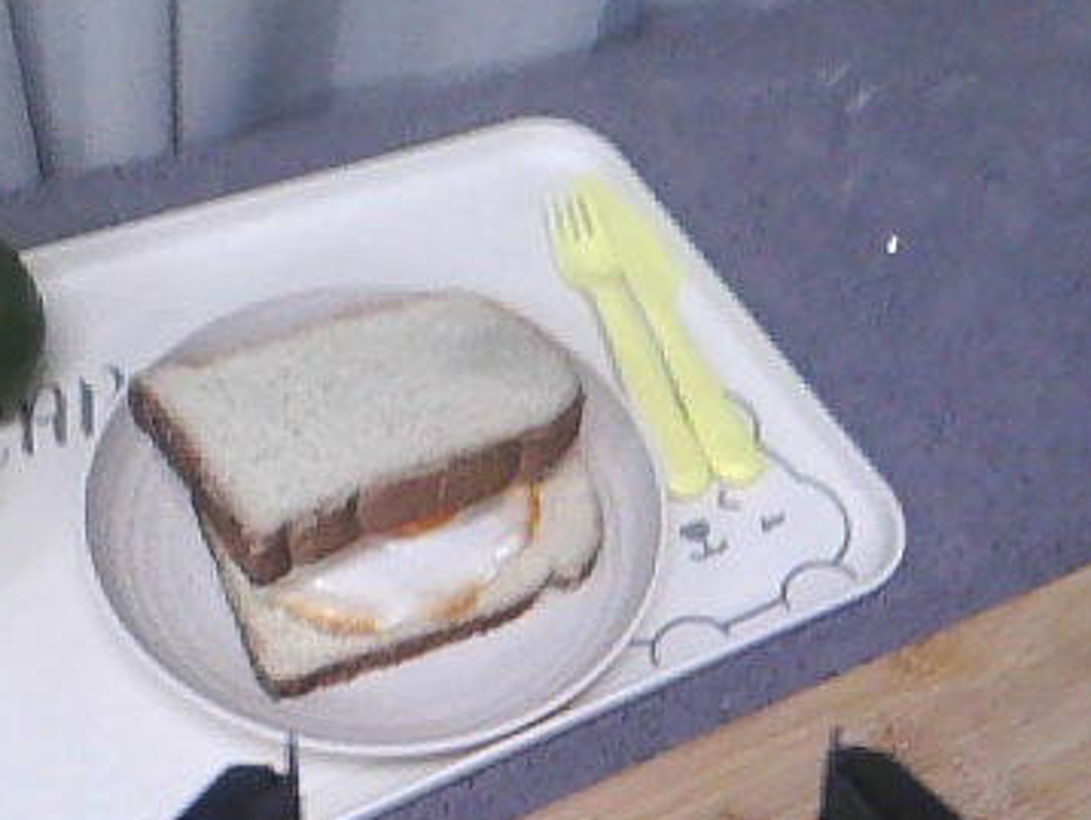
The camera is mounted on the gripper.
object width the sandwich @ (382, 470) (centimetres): 12.8
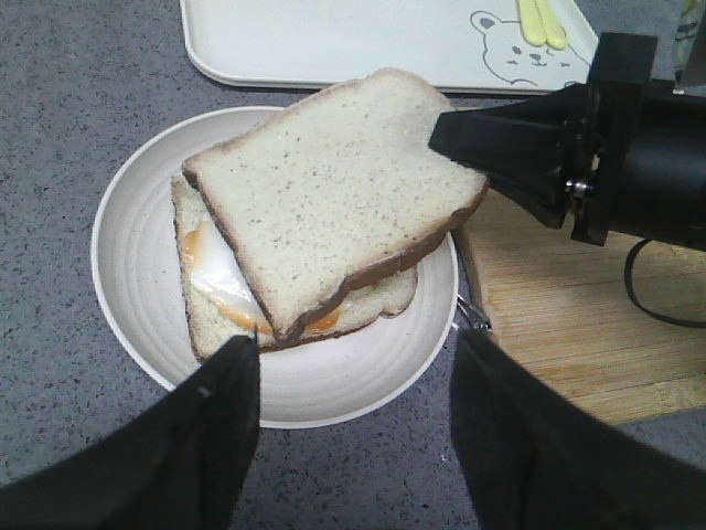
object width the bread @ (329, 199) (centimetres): 10.8
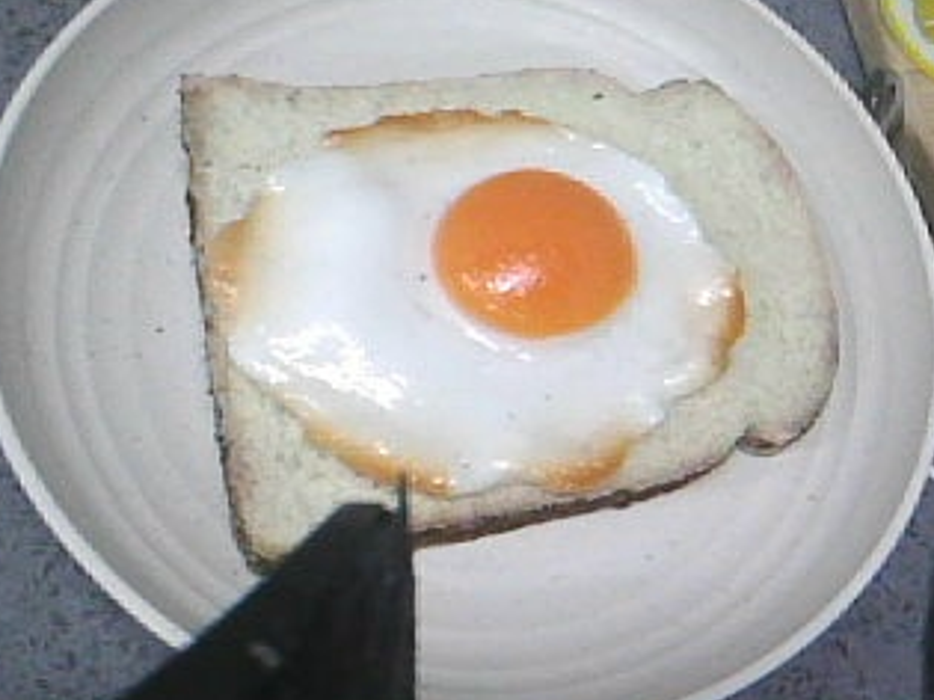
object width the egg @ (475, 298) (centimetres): 8.9
